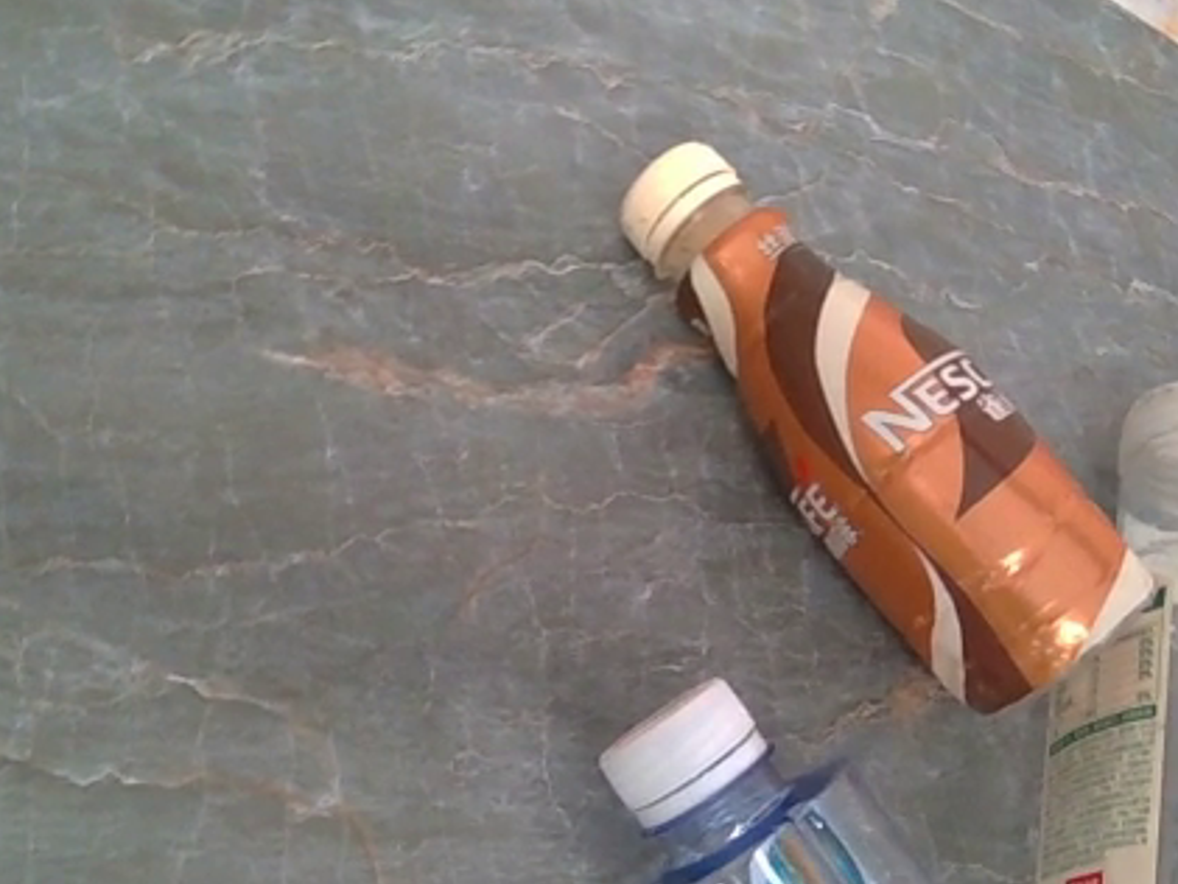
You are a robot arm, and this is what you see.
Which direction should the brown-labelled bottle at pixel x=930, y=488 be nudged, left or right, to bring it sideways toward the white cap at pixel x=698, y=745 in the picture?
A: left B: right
A
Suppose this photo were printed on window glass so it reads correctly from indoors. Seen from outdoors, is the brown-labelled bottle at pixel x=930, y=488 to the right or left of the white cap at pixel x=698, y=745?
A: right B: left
B
